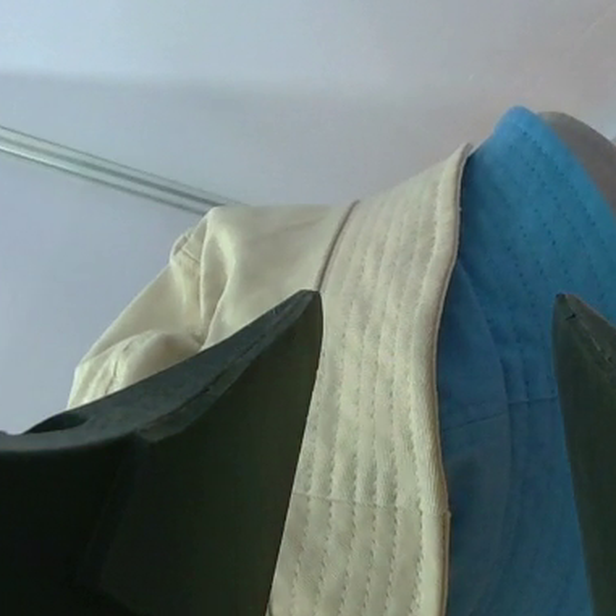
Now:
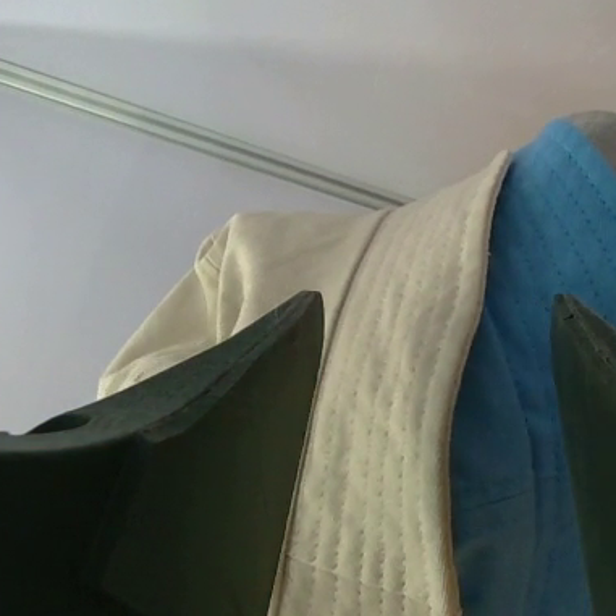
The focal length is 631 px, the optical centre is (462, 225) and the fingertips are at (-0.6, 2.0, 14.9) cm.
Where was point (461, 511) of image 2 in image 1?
[445, 427]
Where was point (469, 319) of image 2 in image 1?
[446, 260]
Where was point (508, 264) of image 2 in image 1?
[476, 223]
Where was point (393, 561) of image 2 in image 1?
[386, 476]
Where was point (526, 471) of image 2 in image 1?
[500, 395]
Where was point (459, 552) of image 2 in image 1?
[446, 460]
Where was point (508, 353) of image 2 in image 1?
[480, 295]
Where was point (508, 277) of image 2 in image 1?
[476, 233]
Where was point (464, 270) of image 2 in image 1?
[439, 223]
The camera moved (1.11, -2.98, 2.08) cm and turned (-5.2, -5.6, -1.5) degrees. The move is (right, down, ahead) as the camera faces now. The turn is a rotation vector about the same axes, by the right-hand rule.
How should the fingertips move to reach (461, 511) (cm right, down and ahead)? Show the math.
Match in image 1: (445, 427)
Lens distortion: small
With the camera's turn undone = (445, 427) rotated by (5.2, 5.6, 1.5) degrees = (502, 366)
Parallax in y = 366 - 511 = -145 px
Pixels from centre = 366 - 225 = 141 px
Depth = (focal length * move down - pixels from centre * move ahead) / parallax = (631 * (-2.98) - 141 * 2.08) / (-145) = (-1880.38 - 293.28) / (-145) = -2173.66 / (-145) = 15.0 cm
Right of the camera = (x - centre x) * depth / focal length = (461 - 462) * 15.0 / 631 = 0.0 cm
Down from the camera = (y - centre y) * depth / focal length = (511 - 225) * 15.0 / 631 = 6.8 cm
From the fingertips = (right, down, depth) - fingertips = (0.0, 6.8, 15.0) - (-0.6, 2.0, 14.9) = (0.6, 4.8, 0.1) cm
Between the fingers? no
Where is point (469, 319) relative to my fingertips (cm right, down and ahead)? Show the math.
Match in image 1: (446, 260)
Lens distortion: small
With the camera's turn undone = (446, 260) rotated by (5.2, 5.6, 1.5) degrees = (508, 203)
Parallax in y = 203 - 319 = -116 px
Pixels from centre = 203 - 225 = -22 px
Depth = (focal length * move down - pixels from centre * move ahead) / parallax = (631 * (-2.98) - (-22) * 2.08) / (-116) = (-1880.38 - (-45.76)) / (-116) = -1834.62 / (-116) = 15.8 cm
Right of the camera = (x - centre x) * depth / focal length = (469 - 462) * 15.8 / 631 = 0.2 cm
Down from the camera = (y - centre y) * depth / focal length = (319 - 225) * 15.8 / 631 = 2.4 cm
From the fingertips = (right, down, depth) - fingertips = (0.2, 2.4, 15.8) - (-0.6, 2.0, 14.9) = (0.8, 0.4, 0.9) cm
Between the fingers? yes
